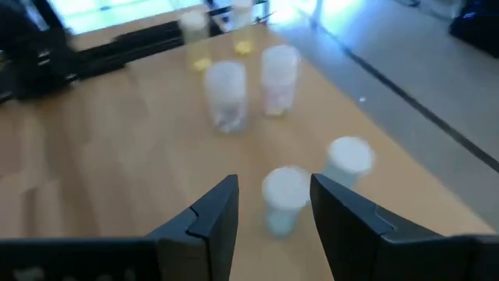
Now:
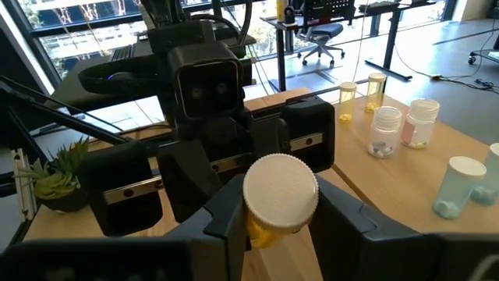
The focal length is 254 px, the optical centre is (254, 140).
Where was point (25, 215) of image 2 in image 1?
out of view
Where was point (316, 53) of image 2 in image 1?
out of view
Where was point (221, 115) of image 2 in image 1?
moved
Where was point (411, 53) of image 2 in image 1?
out of view
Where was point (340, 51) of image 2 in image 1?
out of view
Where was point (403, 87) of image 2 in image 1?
[337, 0]
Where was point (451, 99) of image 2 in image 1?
[379, 17]
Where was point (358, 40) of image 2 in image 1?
out of view
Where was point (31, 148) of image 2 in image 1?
out of view
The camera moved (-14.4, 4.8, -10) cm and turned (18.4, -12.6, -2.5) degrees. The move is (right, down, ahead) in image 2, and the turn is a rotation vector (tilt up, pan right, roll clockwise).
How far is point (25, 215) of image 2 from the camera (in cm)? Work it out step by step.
In image 1: out of view, so can't triangulate
Estimated depth ≈ 50.7 cm
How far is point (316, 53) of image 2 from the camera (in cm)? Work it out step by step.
In image 1: out of view, so can't triangulate
Estimated depth ≈ 370.0 cm
